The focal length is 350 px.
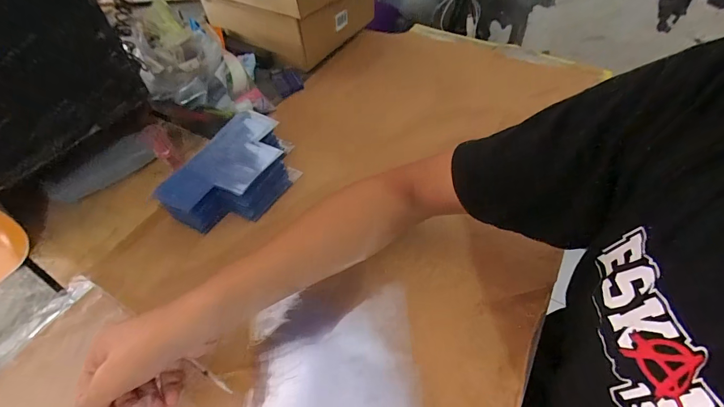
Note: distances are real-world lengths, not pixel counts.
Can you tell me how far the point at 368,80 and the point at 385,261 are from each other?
1.487 ft

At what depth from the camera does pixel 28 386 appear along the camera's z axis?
356 millimetres

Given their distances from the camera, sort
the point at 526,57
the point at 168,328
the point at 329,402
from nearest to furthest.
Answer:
the point at 168,328 < the point at 329,402 < the point at 526,57

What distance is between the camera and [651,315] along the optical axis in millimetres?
207

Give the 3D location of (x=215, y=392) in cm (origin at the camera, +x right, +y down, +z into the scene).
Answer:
(-14.2, 18.4, 33.7)

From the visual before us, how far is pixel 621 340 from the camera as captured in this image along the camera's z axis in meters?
0.228

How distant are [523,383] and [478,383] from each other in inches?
1.66

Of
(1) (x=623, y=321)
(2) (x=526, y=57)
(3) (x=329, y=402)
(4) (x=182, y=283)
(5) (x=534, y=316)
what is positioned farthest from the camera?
(2) (x=526, y=57)

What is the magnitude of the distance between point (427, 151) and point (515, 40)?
83.6cm

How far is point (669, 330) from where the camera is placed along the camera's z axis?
0.644ft

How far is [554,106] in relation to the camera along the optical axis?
0.302 meters

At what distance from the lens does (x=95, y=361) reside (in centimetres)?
28.7

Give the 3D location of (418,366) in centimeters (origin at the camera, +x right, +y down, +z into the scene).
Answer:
(5.6, 16.4, 34.9)

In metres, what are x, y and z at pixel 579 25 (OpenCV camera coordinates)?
(0.628, -0.514, 1.002)

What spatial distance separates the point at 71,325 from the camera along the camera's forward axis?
1.292 feet

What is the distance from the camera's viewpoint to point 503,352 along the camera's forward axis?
349mm

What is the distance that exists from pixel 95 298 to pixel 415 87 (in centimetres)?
63.1

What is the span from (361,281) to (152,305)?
0.249 metres

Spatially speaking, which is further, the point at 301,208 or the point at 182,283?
the point at 301,208

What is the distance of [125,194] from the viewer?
0.511 m

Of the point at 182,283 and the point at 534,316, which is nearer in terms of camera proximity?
the point at 534,316

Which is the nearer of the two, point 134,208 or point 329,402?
point 329,402

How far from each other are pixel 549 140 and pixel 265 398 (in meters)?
0.353
